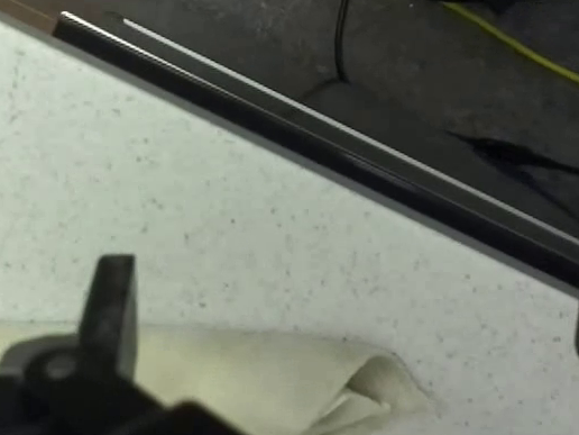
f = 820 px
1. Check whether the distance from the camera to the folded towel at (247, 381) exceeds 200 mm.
yes
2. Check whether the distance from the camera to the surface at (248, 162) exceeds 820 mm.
no
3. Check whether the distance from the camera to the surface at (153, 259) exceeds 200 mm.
yes
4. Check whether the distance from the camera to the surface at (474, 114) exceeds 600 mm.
yes
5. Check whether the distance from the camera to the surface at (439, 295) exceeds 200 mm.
yes
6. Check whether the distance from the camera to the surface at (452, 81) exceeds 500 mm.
yes
